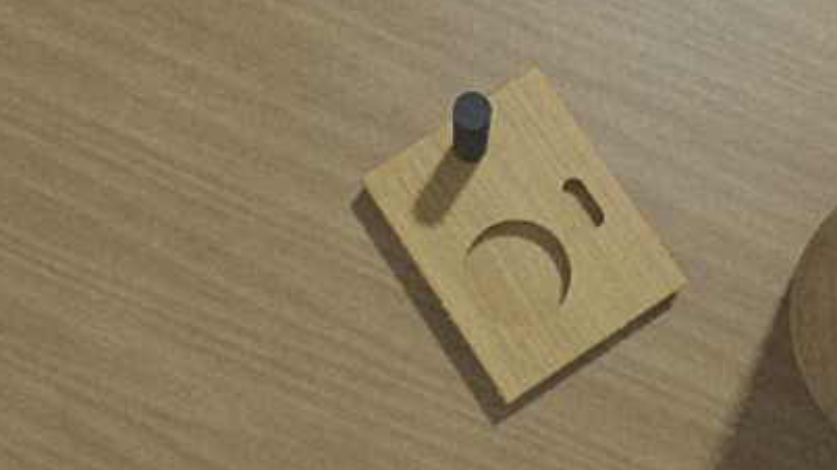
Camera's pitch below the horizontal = 81 degrees
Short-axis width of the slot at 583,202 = 7 mm
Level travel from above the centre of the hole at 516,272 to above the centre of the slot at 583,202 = 30 mm
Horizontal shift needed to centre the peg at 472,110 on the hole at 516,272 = 43 mm
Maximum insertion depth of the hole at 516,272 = 9 mm
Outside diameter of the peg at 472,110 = 11 mm
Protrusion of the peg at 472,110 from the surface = 47 mm
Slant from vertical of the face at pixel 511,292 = 90 degrees
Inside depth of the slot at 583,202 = 8 mm
